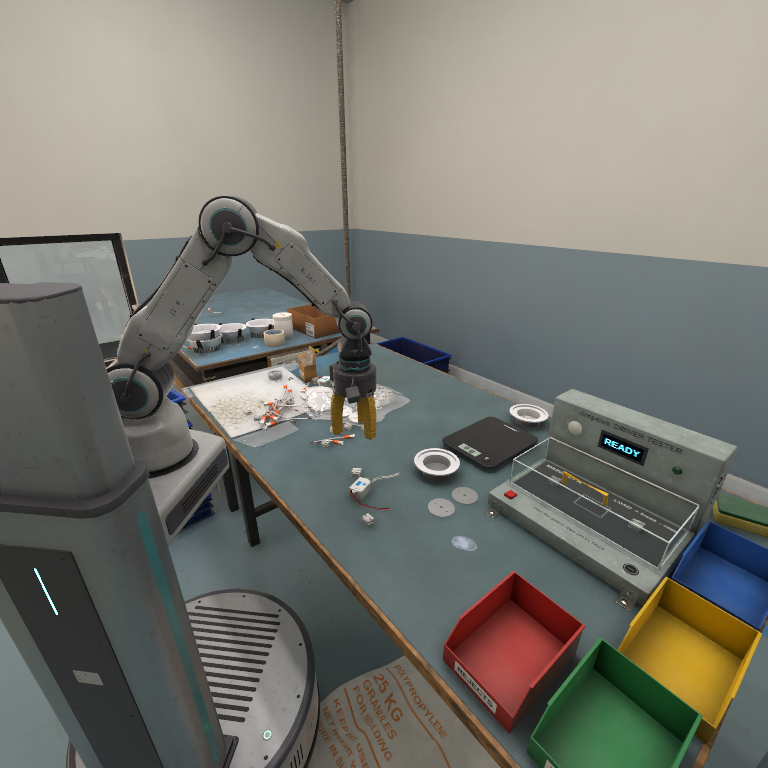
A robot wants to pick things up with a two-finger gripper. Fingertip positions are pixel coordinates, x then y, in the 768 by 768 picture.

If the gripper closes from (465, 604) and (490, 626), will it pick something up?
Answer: Yes

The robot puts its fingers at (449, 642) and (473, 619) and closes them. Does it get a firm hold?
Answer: No

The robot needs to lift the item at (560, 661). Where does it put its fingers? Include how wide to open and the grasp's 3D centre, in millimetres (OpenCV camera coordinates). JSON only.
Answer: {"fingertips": [[540, 668], [558, 684]], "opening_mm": 27, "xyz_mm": [219, 387, 542]}

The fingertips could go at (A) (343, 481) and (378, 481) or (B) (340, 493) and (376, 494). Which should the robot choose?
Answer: B

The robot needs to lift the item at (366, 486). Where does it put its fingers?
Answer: [[340, 493], [379, 489]]

